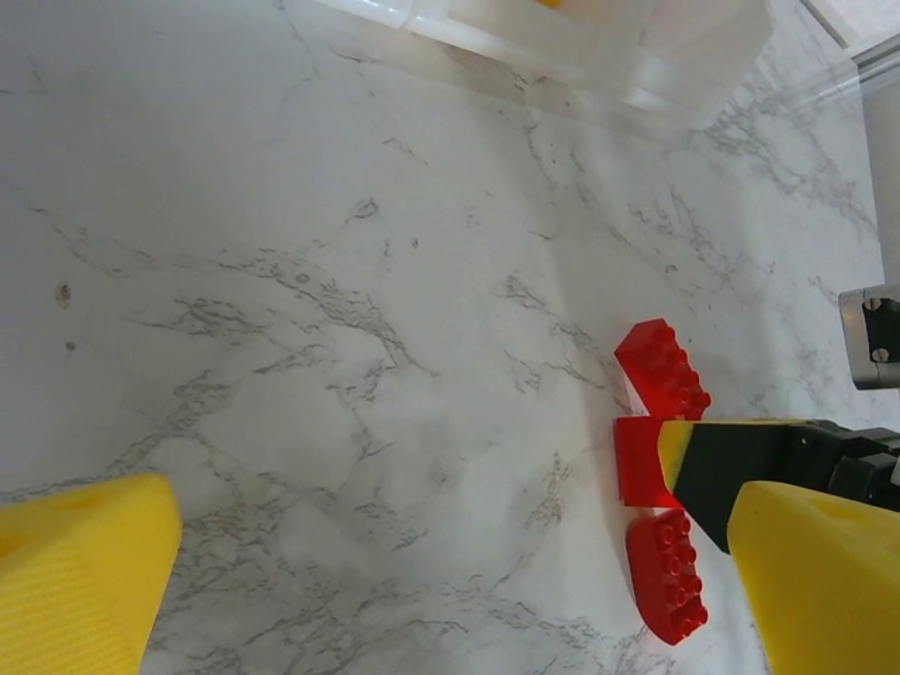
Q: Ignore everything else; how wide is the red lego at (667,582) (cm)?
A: 3.3
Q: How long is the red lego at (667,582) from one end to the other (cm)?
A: 6.5
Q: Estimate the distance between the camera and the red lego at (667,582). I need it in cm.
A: 28.4
